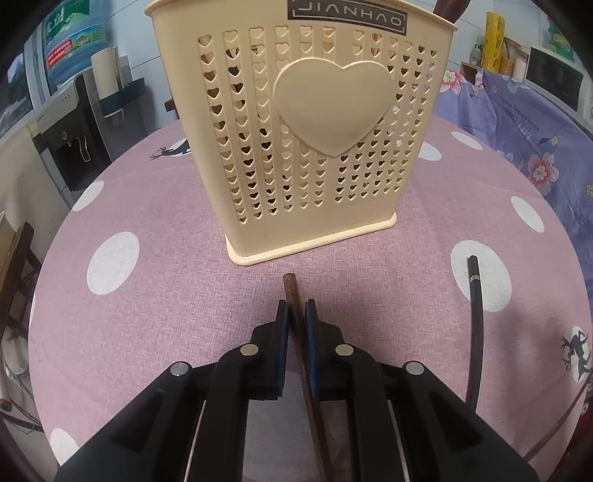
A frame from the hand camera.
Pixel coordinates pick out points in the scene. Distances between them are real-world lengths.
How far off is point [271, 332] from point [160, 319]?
86 mm.
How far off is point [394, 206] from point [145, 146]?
397 mm.
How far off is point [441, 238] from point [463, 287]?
47 mm.
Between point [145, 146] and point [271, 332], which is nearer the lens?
Point [271, 332].
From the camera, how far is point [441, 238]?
161 mm.
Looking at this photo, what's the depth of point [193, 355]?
113 mm.
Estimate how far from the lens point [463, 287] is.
133 mm.
